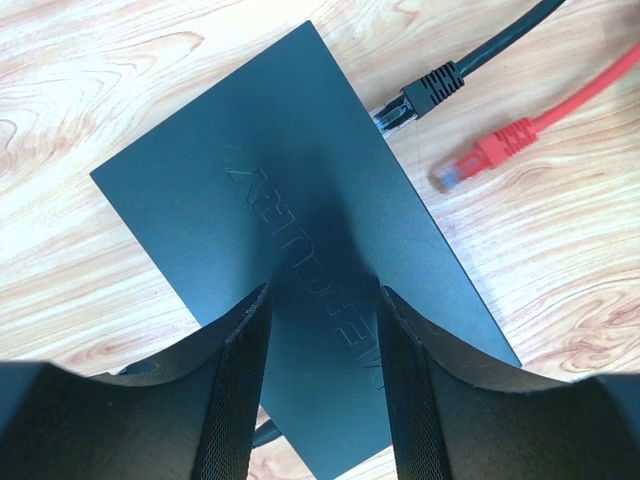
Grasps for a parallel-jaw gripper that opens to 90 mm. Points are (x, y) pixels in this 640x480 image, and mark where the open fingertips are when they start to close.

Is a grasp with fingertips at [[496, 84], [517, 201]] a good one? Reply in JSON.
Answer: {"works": true}

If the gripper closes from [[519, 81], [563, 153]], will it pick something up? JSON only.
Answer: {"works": true}

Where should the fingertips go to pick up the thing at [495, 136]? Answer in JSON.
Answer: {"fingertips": [[510, 97], [543, 155]]}

